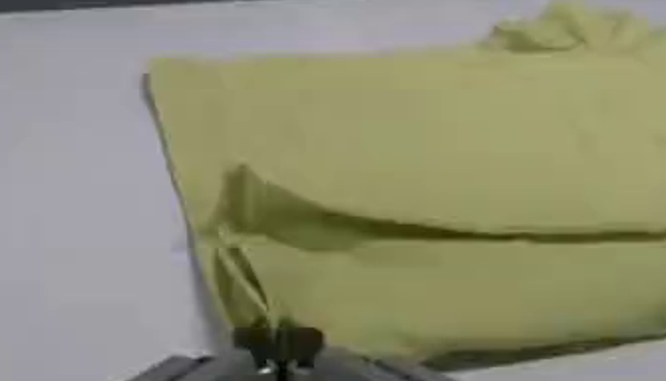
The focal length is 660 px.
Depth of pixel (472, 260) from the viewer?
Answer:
The scene depth at pixel (472, 260) is 0.303 m.
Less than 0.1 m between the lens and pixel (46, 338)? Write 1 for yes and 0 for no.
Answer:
0
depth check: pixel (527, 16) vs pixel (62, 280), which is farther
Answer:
Of the pair pixel (527, 16) and pixel (62, 280), the one farther out is pixel (527, 16).
